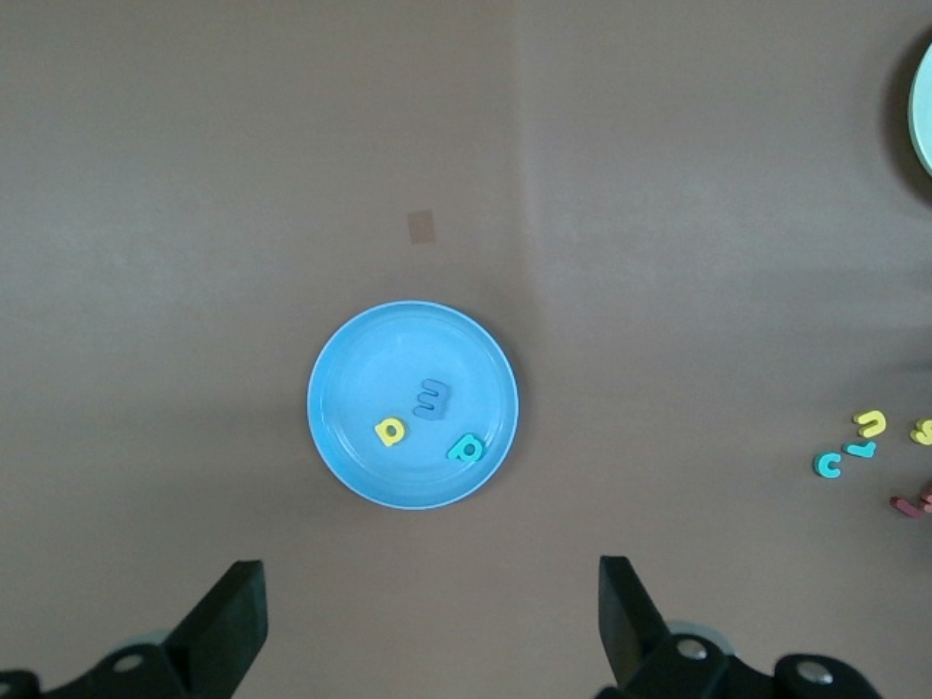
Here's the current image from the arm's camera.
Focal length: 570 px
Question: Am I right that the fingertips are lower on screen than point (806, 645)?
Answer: No.

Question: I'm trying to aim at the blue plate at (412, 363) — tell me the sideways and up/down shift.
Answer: Go 4.6 centimeters left and 2.2 centimeters up.

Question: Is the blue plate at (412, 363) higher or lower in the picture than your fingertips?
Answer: In the picture, the blue plate at (412, 363) appears higher than the fingertips.

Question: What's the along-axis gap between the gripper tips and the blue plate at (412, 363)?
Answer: Estimated 38.2 centimeters.

